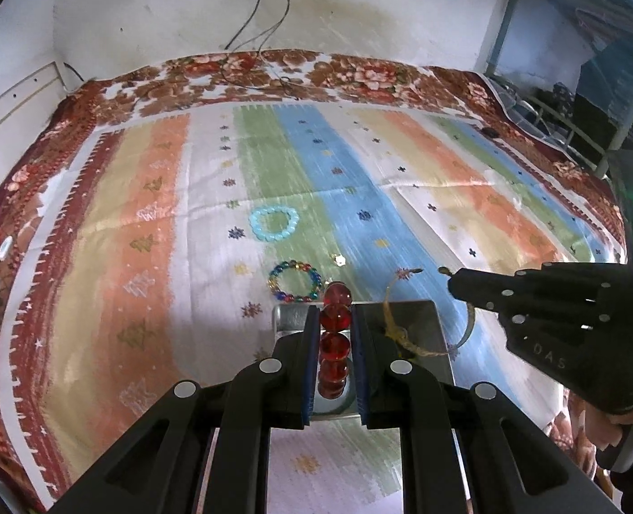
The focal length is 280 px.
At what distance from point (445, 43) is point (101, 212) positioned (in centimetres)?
152.9

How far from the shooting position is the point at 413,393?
6.3 centimetres

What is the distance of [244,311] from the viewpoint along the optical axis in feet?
0.94

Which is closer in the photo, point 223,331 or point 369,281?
point 223,331

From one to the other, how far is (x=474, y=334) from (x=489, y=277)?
0.553 ft

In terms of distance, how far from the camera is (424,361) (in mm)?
212

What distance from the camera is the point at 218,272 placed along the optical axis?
314 millimetres

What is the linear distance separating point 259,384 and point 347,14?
1291 millimetres

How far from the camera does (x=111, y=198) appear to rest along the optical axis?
374mm

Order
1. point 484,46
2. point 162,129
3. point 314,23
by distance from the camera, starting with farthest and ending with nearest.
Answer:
point 484,46
point 314,23
point 162,129

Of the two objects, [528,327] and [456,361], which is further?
[456,361]

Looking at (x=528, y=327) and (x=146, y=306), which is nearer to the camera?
(x=528, y=327)

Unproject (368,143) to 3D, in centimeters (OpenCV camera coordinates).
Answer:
(11.4, -25.5, 57.5)

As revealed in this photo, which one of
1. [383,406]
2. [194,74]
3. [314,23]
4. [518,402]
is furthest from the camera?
[314,23]

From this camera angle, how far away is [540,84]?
3.685 feet

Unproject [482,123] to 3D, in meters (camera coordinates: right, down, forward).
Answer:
(0.680, -0.552, 0.896)

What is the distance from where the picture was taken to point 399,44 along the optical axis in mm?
956

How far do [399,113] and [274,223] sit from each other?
2.115 ft

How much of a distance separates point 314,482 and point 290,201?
362 millimetres

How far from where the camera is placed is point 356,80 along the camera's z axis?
34.40 inches

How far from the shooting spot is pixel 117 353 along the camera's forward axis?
0.22 meters

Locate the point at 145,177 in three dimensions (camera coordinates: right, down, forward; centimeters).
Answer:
(-31.3, -14.0, 41.7)

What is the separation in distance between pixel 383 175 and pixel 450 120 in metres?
0.61
